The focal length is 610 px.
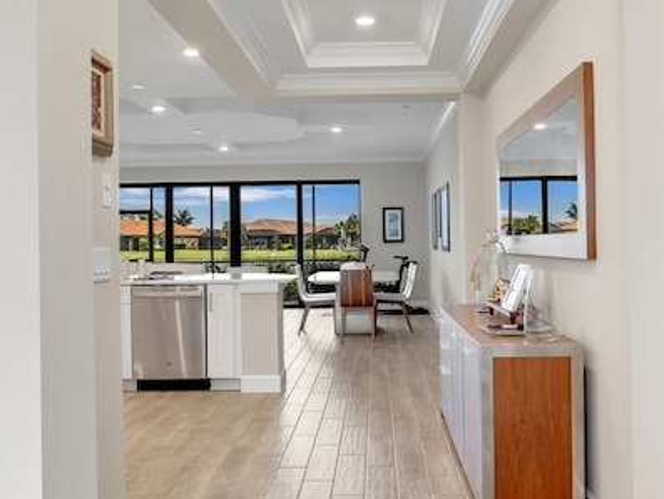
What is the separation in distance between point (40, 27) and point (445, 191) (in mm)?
6255

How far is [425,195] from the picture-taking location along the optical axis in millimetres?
10876

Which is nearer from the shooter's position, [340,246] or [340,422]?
[340,422]

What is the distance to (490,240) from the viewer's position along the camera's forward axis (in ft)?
12.6

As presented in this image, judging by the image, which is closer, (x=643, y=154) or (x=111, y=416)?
(x=643, y=154)

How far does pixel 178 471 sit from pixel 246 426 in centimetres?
86

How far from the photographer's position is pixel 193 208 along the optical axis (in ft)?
38.8

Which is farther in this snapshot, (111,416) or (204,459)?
(204,459)

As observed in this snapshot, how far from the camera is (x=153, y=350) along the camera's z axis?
5.28 m

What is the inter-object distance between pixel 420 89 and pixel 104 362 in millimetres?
3688

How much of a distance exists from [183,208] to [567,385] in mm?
10167

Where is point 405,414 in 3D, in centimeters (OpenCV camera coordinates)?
(53, 117, 432)

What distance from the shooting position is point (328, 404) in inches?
183

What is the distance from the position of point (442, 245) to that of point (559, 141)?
5378 mm

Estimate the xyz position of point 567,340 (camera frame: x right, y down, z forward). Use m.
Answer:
(1.04, 0.40, 2.63)

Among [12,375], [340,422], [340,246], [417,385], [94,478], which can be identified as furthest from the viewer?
[340,246]

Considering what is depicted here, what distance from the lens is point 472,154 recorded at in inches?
207

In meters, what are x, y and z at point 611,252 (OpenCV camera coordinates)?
(1.10, 0.01, 2.33)

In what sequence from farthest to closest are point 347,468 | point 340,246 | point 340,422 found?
point 340,246, point 340,422, point 347,468

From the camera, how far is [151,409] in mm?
4687

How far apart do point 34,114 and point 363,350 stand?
559cm

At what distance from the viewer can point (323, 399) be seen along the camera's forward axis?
4.81 m

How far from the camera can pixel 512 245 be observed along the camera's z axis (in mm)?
3785
